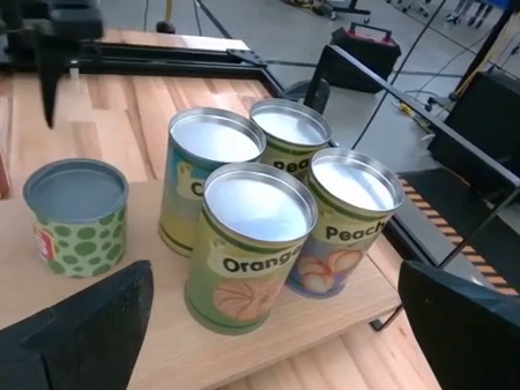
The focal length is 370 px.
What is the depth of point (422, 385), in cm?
30.7
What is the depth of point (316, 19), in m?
3.88
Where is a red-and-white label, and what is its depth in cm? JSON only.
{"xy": [45, 241], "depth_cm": 24.5}
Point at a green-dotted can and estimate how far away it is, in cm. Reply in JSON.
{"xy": [76, 189], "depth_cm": 25.6}
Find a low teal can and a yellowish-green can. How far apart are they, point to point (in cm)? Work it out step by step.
Low teal can: pixel (217, 139), depth ≈ 26.0 cm
Yellowish-green can: pixel (297, 128), depth ≈ 29.9 cm
Difference across the image ≈ 6.3 cm
Depth difference = 29.9 - 26.0 = 3.9 cm
Total distance = √(difference across the image² + depth difference²) = √(6.3² + 3.9²) = 7.4 cm
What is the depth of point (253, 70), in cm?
67.6
